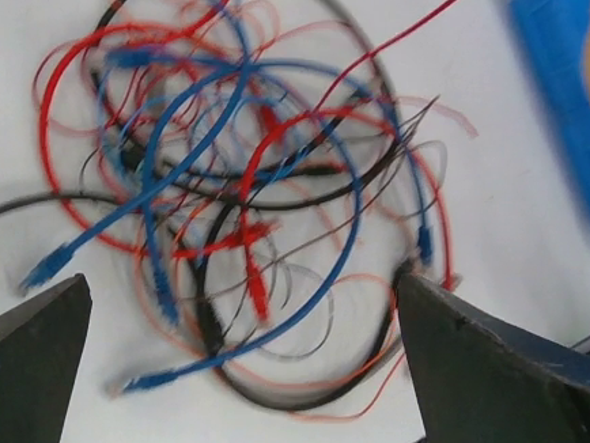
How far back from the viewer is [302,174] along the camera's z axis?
430 millimetres

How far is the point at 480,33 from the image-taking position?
57.8 centimetres

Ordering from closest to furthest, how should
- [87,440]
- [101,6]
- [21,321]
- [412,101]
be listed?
[21,321], [87,440], [101,6], [412,101]

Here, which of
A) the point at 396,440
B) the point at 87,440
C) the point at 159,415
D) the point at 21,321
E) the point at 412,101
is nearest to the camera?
the point at 21,321

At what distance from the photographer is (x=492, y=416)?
96mm

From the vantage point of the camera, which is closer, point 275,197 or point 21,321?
point 21,321

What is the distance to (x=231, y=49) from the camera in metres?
0.43

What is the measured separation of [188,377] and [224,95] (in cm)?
21.7

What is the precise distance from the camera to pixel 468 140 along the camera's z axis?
53.5 cm

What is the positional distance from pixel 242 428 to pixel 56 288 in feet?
0.92

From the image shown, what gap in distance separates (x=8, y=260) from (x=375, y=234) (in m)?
0.29

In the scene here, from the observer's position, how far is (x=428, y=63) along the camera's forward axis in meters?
0.53

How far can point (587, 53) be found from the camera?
558mm

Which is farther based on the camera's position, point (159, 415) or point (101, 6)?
point (101, 6)

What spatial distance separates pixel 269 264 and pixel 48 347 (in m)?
0.29

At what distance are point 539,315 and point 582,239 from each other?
11.0 centimetres

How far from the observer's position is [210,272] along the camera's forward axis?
1.262 ft

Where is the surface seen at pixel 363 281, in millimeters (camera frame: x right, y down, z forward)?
(56, 50, 444)

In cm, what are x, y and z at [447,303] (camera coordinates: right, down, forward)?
(3.4, 1.8, 12.1)

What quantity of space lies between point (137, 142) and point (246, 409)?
0.21 meters

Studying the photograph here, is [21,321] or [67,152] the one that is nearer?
[21,321]

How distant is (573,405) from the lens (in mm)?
73

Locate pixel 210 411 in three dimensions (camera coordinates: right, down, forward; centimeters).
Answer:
(-5.9, 13.2, 36.4)
